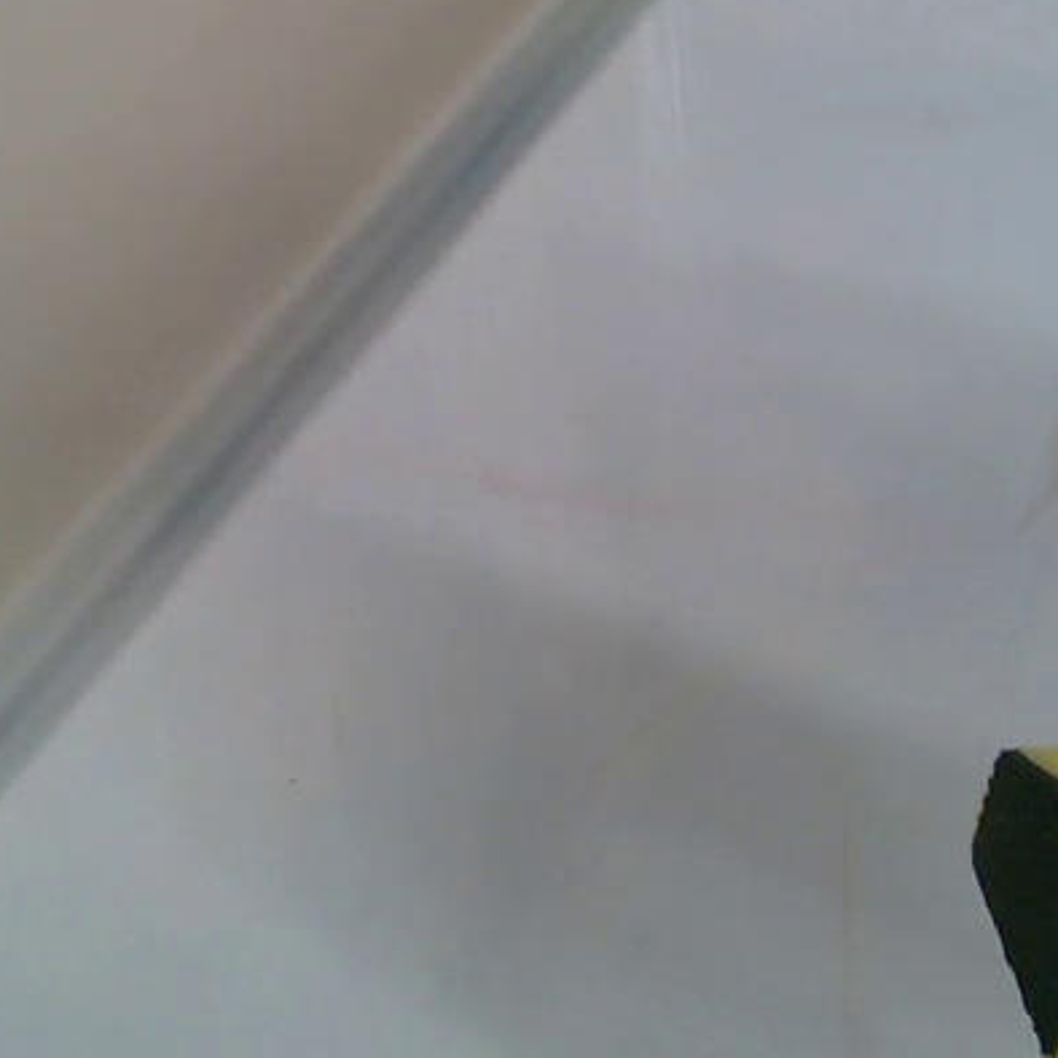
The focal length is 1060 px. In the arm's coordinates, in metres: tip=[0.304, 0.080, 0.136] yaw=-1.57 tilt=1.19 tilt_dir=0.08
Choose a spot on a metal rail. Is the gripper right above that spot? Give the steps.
Metal rail: at (302, 361)
Spot straight below the gripper: below the image
Offset right in the image ≈ -0.077 m
Offset up in the image ≈ 0.206 m
Image right, in the arm's axes = (cos(yaw), sin(yaw)) = (cos(-1.57), sin(-1.57)) = (0.001, -1.000)
Image up, in the arm's axes = (-sin(yaw), cos(yaw)) = (1.000, 0.001)
Move = offset right · image right + offset up · image up = -0.077 · (0.001, -1.000) + 0.206 · (1.000, 0.001) = (0.206, 0.077) m
Target = tip + move = (0.304, 0.080) + (0.206, 0.077) = (0.510, 0.157) m
Length of the move = √(0.206² + 0.077²) = 0.220 m
Lined up (within 0.02 m)? 0.220 ≥ 0.02, so no
